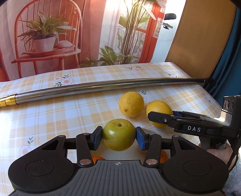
Input: Work out which of the yellow-green round fruit near [119, 134] and the shiny silver pole near [105, 86] is closer to the camera.
A) the yellow-green round fruit
B) the shiny silver pole
Output: A
